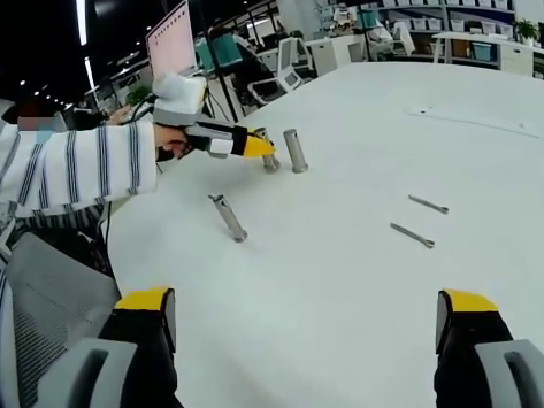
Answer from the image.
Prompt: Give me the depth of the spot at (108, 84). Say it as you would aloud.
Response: three thousand seven hundred forty-nine millimetres

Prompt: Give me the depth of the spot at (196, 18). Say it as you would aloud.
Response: one thousand four hundred twenty-seven millimetres

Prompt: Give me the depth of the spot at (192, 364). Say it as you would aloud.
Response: one hundred eighty millimetres

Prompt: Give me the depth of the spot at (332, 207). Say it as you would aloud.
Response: two hundred eighty-five millimetres

